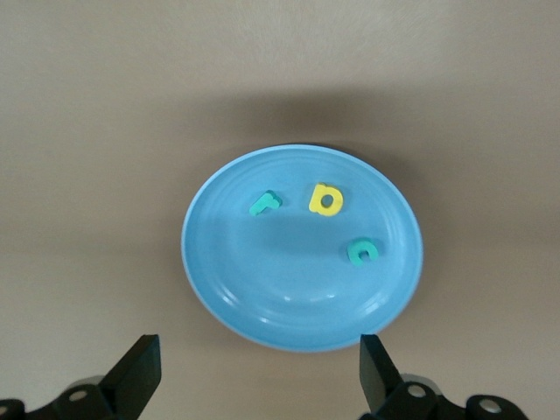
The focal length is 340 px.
The segment joining the surface at <247, 355> and the surface at <82, 395> has a length of 27.6 cm.
The surface at <447, 241> lies at roughly 28.4 cm from the camera.
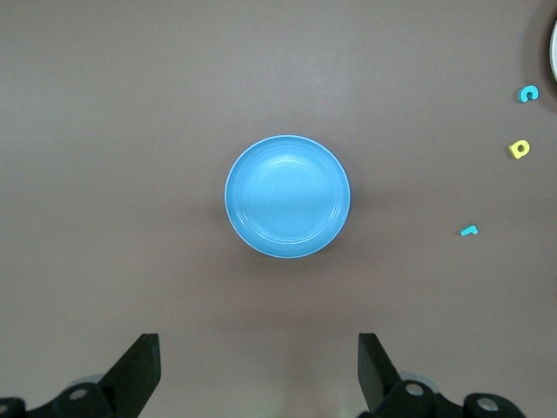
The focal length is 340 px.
The segment joining the surface at <259, 192> and the surface at <416, 223> has a length of 26.2 cm.
The surface at <432, 212> lies at roughly 54.9 cm from the camera.
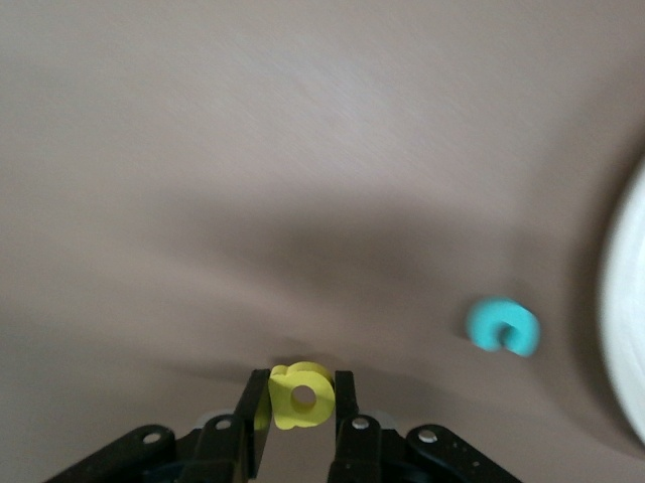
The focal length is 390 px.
The segment joining the surface at <628, 31> and the surface at <257, 81> has a length of 14.1 cm.
The surface at <215, 425> lies at roughly 11.7 cm from the camera.
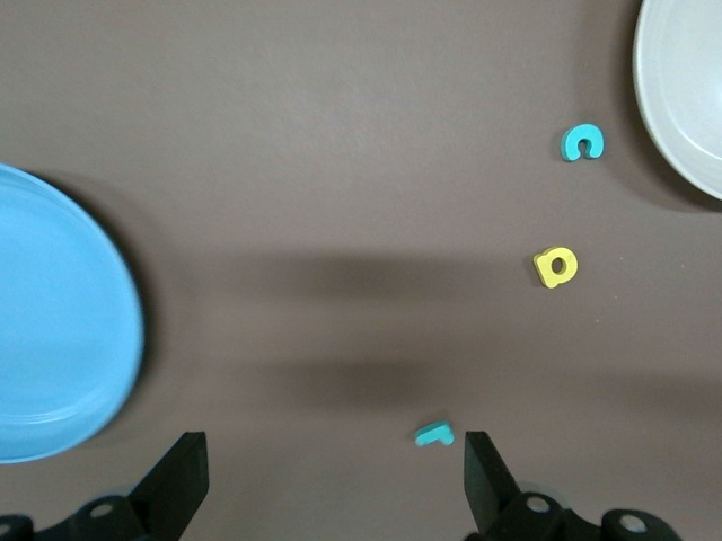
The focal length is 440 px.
The segment joining the surface at <351, 183> and the surface at <310, 159> has a length of 3.0 cm.
The surface at <181, 312> lies at roughly 29.6 cm from the camera.
